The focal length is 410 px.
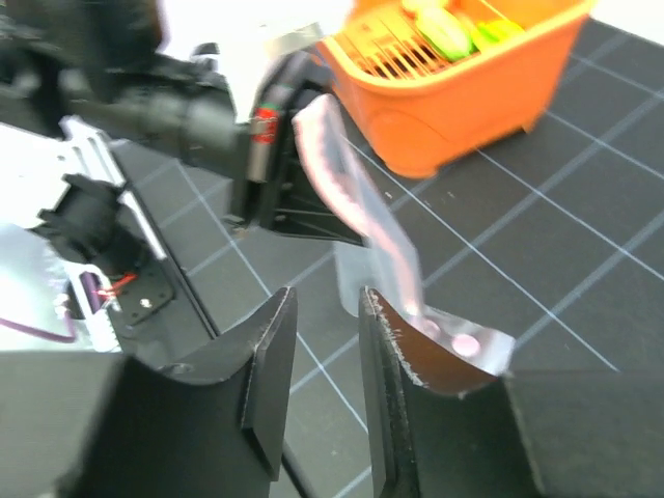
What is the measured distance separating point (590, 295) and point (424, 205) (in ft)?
0.666

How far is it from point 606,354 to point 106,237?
1.776ft

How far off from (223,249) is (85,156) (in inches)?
14.14

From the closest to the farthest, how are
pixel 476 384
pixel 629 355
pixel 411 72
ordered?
pixel 476 384
pixel 629 355
pixel 411 72

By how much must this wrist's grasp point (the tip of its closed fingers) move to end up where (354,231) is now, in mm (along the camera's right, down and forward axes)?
(17, -29, 132)

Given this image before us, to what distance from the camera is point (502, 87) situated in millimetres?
419

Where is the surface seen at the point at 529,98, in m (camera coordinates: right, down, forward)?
(0.221, -0.170, 0.455)

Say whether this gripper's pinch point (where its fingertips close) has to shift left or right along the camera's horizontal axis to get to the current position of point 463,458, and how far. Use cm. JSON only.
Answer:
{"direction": "right", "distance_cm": 1.7}

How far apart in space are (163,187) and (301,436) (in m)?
0.422

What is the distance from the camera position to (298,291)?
48.4 cm

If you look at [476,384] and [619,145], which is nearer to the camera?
[476,384]

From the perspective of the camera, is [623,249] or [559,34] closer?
[559,34]

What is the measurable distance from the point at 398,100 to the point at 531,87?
161 mm

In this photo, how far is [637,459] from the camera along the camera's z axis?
0.029 meters

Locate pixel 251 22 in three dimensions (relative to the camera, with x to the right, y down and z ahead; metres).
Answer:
(-0.035, -0.097, 0.172)

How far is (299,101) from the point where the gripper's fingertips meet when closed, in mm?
111

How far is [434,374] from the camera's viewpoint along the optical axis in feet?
0.242

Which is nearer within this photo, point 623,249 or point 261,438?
point 261,438

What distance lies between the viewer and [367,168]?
551mm

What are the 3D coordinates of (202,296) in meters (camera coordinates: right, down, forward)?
(-0.164, 0.060, 0.509)

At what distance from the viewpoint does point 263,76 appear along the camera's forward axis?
0.187 m

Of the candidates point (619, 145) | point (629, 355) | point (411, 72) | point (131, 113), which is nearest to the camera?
point (131, 113)

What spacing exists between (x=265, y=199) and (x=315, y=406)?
25.4cm

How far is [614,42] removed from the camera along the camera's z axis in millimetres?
569

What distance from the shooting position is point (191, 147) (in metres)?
0.231

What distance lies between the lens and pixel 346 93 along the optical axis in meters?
0.522

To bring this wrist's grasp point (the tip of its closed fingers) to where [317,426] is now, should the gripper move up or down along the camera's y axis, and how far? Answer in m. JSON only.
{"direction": "down", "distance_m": 0.161}
